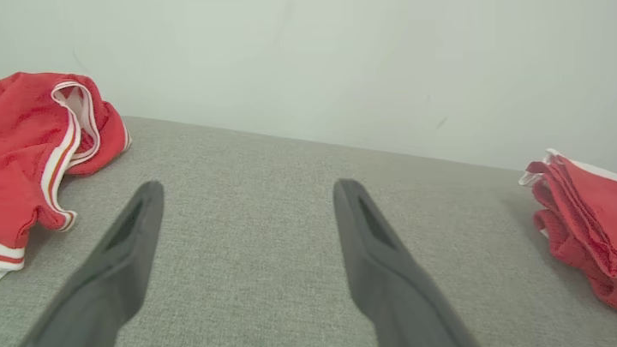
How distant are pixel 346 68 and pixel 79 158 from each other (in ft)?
1.413

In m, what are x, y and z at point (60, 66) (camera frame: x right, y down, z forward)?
(-0.406, -0.178, 0.632)

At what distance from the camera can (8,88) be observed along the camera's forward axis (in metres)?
0.337

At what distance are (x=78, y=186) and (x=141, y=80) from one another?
1.187 ft

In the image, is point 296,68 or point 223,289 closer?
point 223,289

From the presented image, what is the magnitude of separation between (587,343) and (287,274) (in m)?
0.198

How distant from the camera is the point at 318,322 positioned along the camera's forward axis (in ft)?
0.840

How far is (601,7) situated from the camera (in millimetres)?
639

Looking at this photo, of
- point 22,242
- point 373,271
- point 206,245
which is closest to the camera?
point 373,271

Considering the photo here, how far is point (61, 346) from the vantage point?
0.060 m

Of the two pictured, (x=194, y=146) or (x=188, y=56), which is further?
(x=188, y=56)

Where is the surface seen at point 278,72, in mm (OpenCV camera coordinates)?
(-48, -158, 655)

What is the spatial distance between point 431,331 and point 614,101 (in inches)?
30.65

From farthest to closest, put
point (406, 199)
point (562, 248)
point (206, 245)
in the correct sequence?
point (406, 199) > point (562, 248) > point (206, 245)

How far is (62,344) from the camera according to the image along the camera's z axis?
0.061 meters

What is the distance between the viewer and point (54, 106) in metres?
0.351

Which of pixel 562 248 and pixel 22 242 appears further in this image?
pixel 562 248

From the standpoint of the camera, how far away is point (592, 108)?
0.701 meters

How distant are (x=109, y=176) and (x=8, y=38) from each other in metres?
0.453

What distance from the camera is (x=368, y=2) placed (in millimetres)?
619

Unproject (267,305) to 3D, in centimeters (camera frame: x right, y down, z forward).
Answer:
(-2.5, 8.3, 25.8)

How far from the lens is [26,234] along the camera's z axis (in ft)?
0.768

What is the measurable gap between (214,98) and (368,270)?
0.620m
